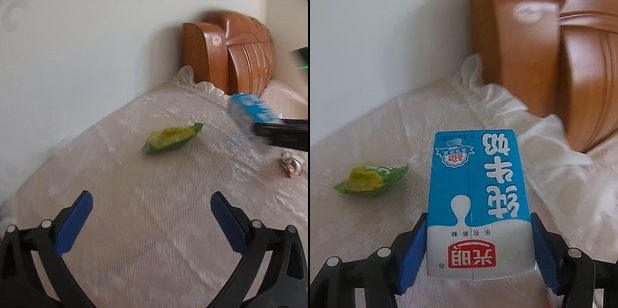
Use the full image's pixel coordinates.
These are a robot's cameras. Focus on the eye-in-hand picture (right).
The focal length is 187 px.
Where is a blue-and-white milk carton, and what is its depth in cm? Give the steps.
Location: (476, 200)
Endpoints: (427, 206), (528, 203)
Span in pixels = sqrt((528 - 427)^2 + (206 - 203)^2) = 101 px
Real span ≈ 5.6 cm
Depth = focal length * real span / span in pixels = 187 * 5.6 / 101 = 10.4 cm
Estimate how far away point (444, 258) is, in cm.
8.7
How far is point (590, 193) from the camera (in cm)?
16.8
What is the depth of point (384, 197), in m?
0.20
